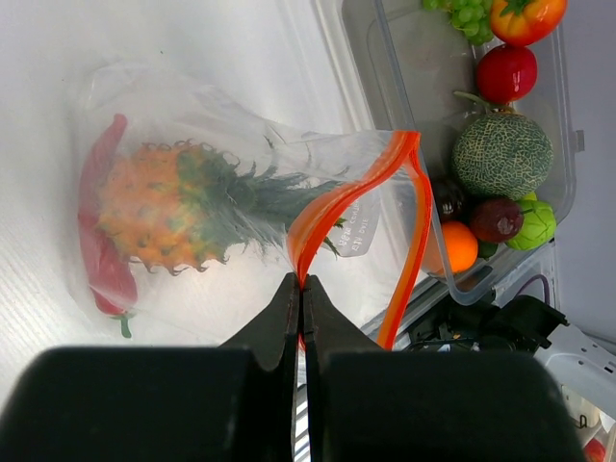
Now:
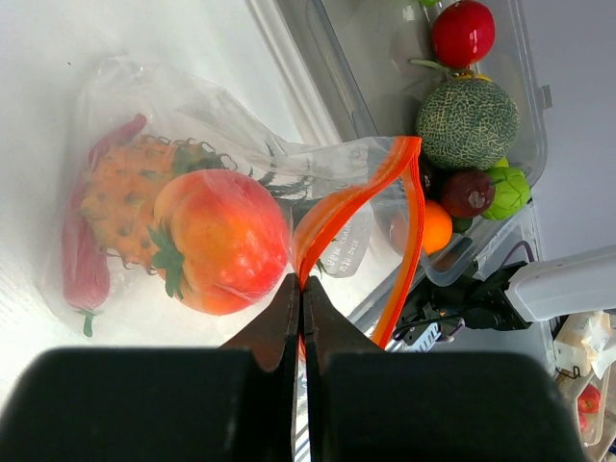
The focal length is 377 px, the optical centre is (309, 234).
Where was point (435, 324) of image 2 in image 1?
[448, 346]
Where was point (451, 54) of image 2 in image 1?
[493, 90]
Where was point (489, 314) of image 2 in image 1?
[503, 342]
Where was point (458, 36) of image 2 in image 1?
[502, 74]
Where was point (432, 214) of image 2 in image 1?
[459, 235]
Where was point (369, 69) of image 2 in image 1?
[416, 95]
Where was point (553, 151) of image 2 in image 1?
[580, 195]
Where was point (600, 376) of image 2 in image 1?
[607, 430]
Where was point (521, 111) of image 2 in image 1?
[553, 151]
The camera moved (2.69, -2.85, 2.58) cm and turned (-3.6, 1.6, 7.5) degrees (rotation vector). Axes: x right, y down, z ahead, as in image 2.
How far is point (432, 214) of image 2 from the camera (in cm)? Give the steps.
In image 1: (459, 235)
Lens distortion: small
Without the rotation = (459, 235) rotated by (3.6, -1.6, -7.5) degrees = (445, 193)
Parallax in y = 193 - 214 = -21 px
Pixels from centre = 193 - 234 = -41 px
Depth = (focal length · move down - pixels from centre · move ahead) / parallax = (377 · (-2.85) - (-41) · 2.58) / (-21) = (-1074.45 - (-105.78)) / (-21) = -968.67 / (-21) = 46.1 cm
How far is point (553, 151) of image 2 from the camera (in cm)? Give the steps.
In image 1: (580, 195)
Lens distortion: small
Without the rotation = (580, 195) rotated by (3.6, -1.6, -7.5) degrees = (558, 138)
Parallax in y = 138 - 151 = -13 px
Pixels from centre = 138 - 234 = -96 px
Depth = (focal length · move down - pixels from centre · move ahead) / parallax = (377 · (-2.85) - (-96) · 2.58) / (-13) = (-1074.45 - (-247.68)) / (-13) = -826.77 / (-13) = 63.6 cm
